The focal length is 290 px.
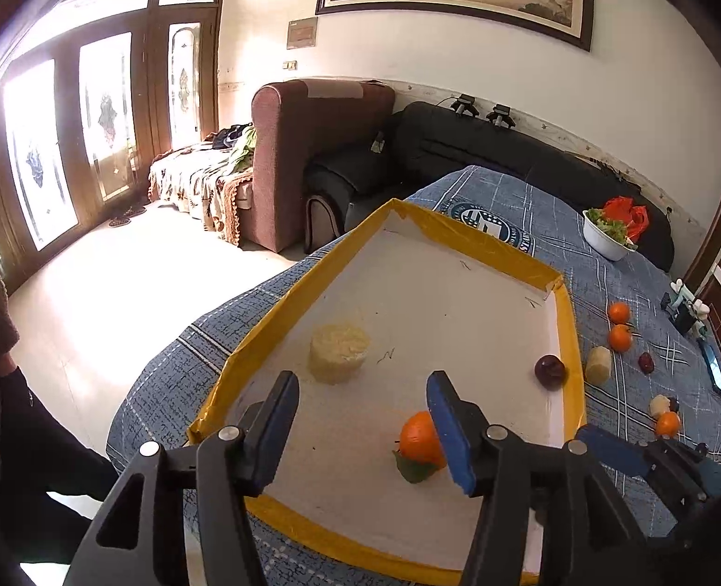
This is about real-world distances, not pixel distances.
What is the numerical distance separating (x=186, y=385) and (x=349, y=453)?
0.395 ft

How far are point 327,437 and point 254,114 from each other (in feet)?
4.43

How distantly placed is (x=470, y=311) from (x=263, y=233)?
141.5 centimetres

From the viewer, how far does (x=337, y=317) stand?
233mm

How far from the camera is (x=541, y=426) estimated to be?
0.581ft

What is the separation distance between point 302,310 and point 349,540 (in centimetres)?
16.6

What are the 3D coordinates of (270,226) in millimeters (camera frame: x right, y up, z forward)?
(-471, 351, 1418)

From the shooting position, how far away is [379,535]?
0.390ft

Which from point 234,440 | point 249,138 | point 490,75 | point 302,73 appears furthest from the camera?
point 302,73

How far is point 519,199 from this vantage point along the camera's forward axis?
543mm

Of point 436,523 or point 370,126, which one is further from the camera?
point 370,126

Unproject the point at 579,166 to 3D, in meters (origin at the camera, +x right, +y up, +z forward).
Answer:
(1.168, 0.692, 1.087)

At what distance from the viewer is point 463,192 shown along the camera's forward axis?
495 mm

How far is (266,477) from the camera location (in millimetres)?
66

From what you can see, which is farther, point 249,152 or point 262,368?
point 249,152

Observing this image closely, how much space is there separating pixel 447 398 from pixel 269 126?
130.0 cm

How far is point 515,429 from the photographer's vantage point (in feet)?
0.58

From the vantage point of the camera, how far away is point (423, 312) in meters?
0.26

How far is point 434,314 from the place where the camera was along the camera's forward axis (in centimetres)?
25.5

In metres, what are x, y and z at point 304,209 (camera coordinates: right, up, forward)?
(-0.301, 0.445, 1.467)

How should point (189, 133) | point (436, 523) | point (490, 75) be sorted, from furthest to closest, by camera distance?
point (189, 133)
point (490, 75)
point (436, 523)

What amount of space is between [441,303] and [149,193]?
106.31 inches

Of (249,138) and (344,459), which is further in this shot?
(249,138)
